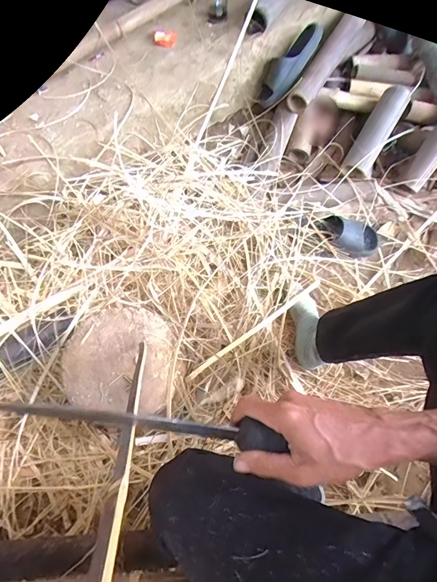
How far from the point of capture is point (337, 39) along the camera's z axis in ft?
3.455

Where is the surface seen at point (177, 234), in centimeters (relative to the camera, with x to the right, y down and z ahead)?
(-10.7, -14.7, 89.6)

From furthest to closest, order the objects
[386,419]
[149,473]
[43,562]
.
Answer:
[149,473] > [43,562] > [386,419]

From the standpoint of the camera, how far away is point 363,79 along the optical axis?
1.108m

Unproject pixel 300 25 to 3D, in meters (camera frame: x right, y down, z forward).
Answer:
(0.246, -0.794, 1.028)

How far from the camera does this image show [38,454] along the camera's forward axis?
30.35 inches

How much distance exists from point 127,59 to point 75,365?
2.728 ft

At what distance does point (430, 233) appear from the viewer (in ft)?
3.513

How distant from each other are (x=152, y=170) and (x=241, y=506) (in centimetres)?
81.9

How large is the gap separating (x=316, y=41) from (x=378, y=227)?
56.4 cm

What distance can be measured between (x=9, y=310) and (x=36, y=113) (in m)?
0.521

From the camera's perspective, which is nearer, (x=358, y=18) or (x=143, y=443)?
(x=143, y=443)

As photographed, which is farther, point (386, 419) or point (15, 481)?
point (15, 481)

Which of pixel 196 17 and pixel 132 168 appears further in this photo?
pixel 196 17

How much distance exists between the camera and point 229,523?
39.1 centimetres

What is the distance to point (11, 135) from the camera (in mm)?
858

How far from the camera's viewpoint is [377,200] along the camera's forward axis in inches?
42.25

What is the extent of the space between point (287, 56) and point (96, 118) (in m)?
0.596

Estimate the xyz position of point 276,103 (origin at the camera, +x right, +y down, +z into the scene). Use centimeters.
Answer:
(18.1, -58.3, 107.1)

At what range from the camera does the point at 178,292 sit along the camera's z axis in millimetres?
881

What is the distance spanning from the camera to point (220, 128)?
1.099 metres

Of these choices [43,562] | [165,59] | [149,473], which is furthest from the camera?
[165,59]

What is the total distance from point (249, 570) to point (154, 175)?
0.862 m
